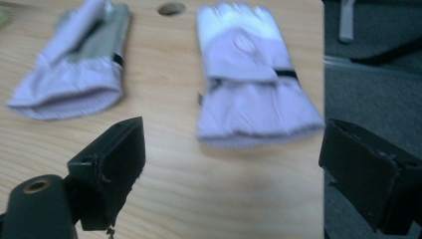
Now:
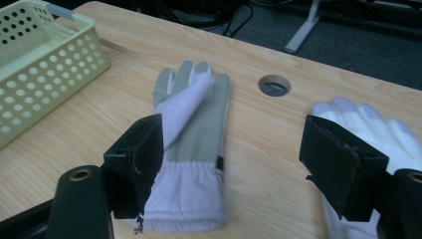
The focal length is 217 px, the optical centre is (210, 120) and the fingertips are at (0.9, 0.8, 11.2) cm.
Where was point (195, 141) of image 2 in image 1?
[93, 46]
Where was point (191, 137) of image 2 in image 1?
[90, 45]
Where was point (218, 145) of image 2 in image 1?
[114, 46]
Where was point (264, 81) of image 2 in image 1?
[164, 10]
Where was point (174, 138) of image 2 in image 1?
[73, 47]
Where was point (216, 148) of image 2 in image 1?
[111, 48]
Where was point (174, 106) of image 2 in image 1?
[69, 21]
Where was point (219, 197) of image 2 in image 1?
[115, 77]
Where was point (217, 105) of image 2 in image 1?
[115, 22]
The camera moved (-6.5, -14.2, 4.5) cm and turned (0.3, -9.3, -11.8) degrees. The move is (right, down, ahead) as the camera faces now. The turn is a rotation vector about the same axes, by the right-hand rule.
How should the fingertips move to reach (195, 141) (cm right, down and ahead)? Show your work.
Match in image 1: (93, 46)
Lens distortion: small
Without the rotation = (93, 46) rotated by (-0.3, 9.3, 11.8) degrees = (151, 34)
Shift in y = 34 - 141 = -107 px
Pixels from centre = 34 - 120 = -86 px
Depth = (focal length * move down - pixels from centre * move ahead) / shift = (217 * (-14.2) - (-86) * 4.5) / (-107) = (-3081.4 - (-387)) / (-107) = -2694.4 / (-107) = 25.2 cm
Right of the camera = (x - centre x) * depth / focal length = (195 - 210) * 25.2 / 217 = -1.7 cm
Down from the camera = (y - centre y) * depth / focal length = (141 - 120) * 25.2 / 217 = 2.4 cm
Offset = (right, down, depth) - fingertips = (-1.7, 2.4, 25.2) - (0.9, 0.8, 11.2) = (-2.6, 1.6, 14.0) cm
Between the fingers? no
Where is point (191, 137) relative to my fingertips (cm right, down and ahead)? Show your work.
Match in image 1: (90, 45)
Lens distortion: small
Without the rotation = (90, 45) rotated by (-0.3, 9.3, 11.8) degrees = (149, 33)
Shift in y = 33 - 137 = -104 px
Pixels from centre = 33 - 120 = -87 px
Depth = (focal length * move down - pixels from centre * move ahead) / shift = (217 * (-14.2) - (-87) * 4.5) / (-104) = (-3081.4 - (-391.5)) / (-104) = -2689.9 / (-104) = 25.9 cm
Right of the camera = (x - centre x) * depth / focal length = (191 - 210) * 25.9 / 217 = -2.3 cm
Down from the camera = (y - centre y) * depth / focal length = (137 - 120) * 25.9 / 217 = 2.0 cm
Offset = (right, down, depth) - fingertips = (-2.3, 2.0, 25.9) - (0.9, 0.8, 11.2) = (-3.2, 1.2, 14.7) cm
Between the fingers? no
